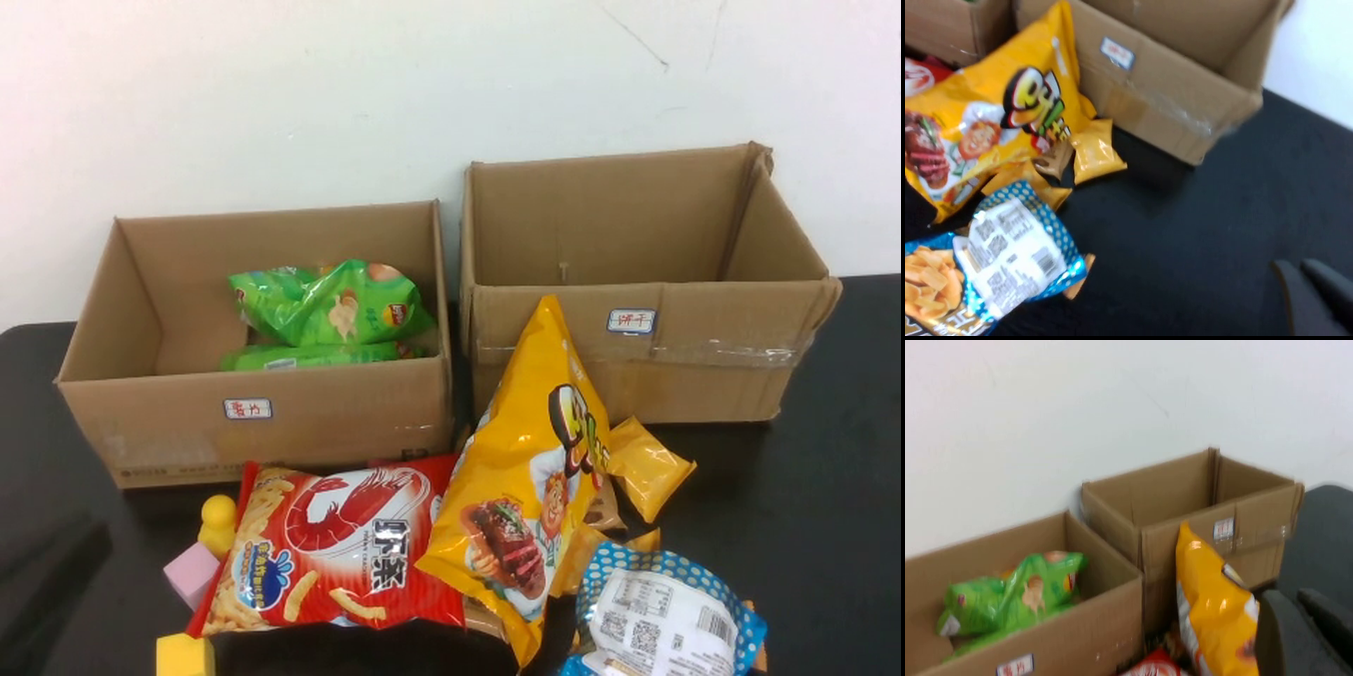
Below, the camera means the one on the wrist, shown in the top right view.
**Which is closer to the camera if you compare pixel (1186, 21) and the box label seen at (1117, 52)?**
The box label seen at (1117, 52), by the look of it.

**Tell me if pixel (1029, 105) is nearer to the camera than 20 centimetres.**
no

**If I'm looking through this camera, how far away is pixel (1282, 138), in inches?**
It's 26.1 inches away.

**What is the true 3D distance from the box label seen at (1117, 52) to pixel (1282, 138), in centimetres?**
About 32.8 centimetres, straight-line.

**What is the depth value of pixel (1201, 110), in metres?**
That's 0.478 metres.

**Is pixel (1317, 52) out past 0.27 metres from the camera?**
yes

